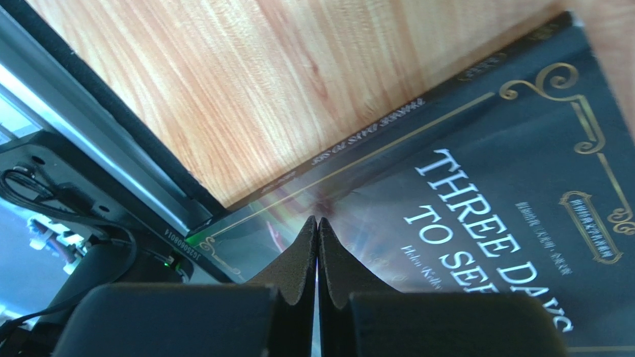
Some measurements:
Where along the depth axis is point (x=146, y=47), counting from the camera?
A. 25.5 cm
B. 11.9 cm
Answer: B
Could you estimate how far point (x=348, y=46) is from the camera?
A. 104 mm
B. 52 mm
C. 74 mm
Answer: A
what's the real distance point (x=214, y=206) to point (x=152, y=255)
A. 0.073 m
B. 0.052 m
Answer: B
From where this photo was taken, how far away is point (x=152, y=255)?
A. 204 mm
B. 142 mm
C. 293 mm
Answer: A
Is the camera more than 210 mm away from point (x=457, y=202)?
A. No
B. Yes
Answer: A
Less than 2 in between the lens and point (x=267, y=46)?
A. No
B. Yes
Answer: A
